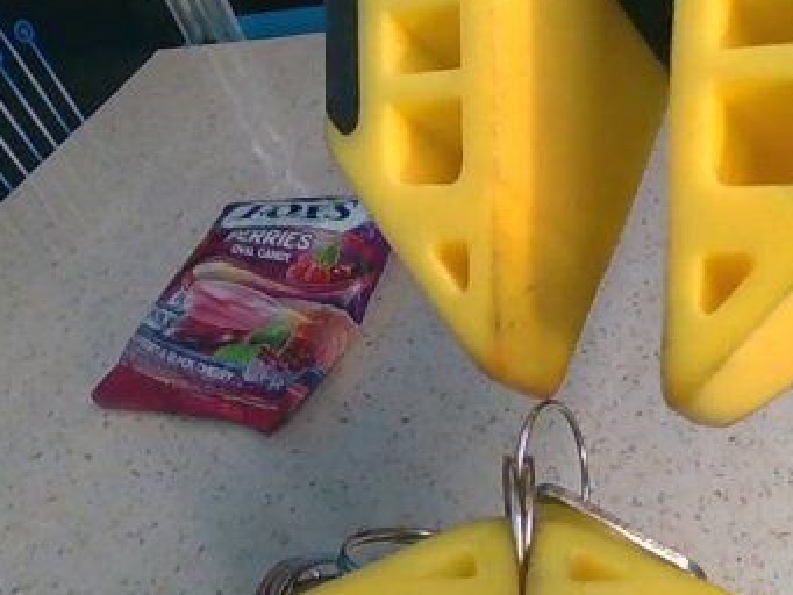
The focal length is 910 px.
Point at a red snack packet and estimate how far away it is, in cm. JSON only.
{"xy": [261, 312], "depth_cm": 45.6}
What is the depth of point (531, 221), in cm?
10.5
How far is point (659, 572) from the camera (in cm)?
7.8
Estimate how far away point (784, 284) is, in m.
0.081
